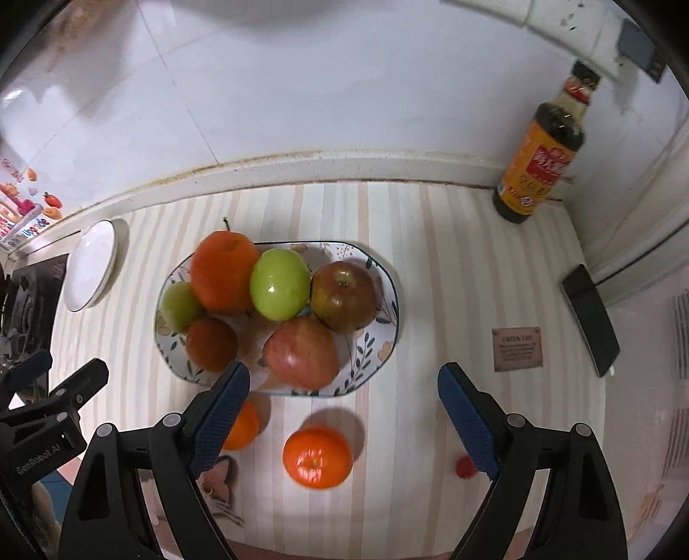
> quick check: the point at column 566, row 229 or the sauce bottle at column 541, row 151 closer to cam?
It looks like the sauce bottle at column 541, row 151 is nearer.
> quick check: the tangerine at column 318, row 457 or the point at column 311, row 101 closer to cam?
It looks like the tangerine at column 318, row 457 is nearer.
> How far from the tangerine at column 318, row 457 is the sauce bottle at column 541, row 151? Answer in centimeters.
It's about 36.9 cm.
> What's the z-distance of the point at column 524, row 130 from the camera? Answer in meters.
0.228 m, roughly.
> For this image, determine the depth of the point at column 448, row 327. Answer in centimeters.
Depth: 27.0 cm.
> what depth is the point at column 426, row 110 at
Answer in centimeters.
Looks like 23.5 cm.
